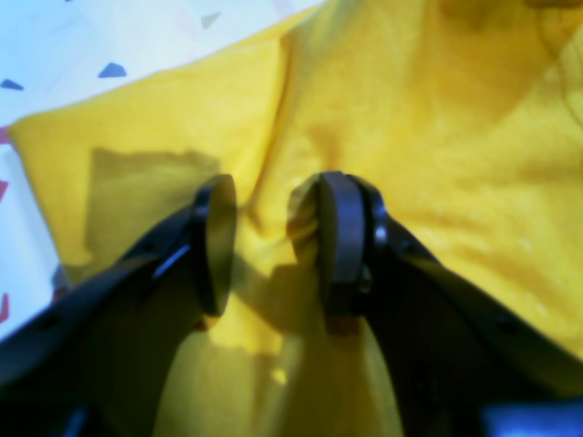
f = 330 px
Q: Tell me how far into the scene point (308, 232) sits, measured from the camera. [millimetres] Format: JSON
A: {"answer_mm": 116}
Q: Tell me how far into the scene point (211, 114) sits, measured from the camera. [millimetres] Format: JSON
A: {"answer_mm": 122}
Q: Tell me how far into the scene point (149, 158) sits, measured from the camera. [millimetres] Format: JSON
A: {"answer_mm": 119}
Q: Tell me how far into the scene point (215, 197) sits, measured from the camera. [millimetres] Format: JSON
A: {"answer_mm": 95}
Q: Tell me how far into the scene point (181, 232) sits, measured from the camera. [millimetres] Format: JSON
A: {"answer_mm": 88}
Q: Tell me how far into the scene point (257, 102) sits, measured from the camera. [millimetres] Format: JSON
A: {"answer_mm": 124}
